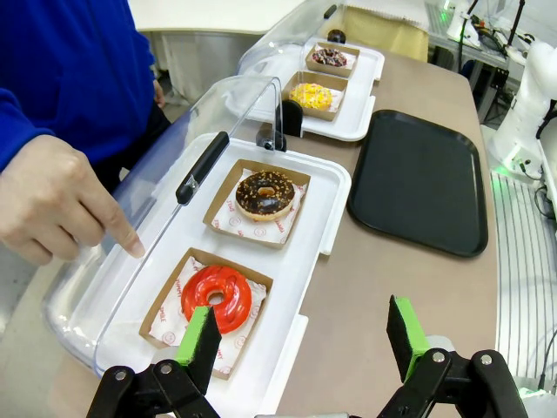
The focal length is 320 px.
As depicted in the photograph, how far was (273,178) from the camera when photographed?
0.517 meters

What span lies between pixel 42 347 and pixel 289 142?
4.589 feet

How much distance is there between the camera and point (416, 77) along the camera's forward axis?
809 millimetres

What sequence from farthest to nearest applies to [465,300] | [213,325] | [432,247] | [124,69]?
[124,69] > [432,247] > [465,300] > [213,325]

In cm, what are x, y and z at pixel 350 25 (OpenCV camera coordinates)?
(43.4, -113.5, 164.0)

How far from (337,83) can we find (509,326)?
683 millimetres

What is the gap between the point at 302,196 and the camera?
51.8cm

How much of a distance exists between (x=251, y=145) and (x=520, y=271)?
2.224 ft

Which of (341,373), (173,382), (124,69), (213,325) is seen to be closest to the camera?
(173,382)

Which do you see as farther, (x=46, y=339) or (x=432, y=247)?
(x=46, y=339)

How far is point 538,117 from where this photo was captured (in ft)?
2.067

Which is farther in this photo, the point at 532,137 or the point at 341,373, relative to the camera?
the point at 532,137

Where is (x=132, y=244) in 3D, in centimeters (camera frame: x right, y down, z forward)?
(-12.1, 2.5, 24.3)

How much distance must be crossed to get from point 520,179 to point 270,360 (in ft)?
2.859

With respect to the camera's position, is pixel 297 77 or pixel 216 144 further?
pixel 297 77

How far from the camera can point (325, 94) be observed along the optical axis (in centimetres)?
66.0

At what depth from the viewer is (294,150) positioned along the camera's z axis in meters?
0.604

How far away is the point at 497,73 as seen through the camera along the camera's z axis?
1.397 m

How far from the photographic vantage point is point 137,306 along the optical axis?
0.408 m

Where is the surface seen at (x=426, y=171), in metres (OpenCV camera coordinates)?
(0.293, -0.085, 0.577)

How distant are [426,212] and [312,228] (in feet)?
0.696

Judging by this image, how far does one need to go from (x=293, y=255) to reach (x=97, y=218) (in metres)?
0.299

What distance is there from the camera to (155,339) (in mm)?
372
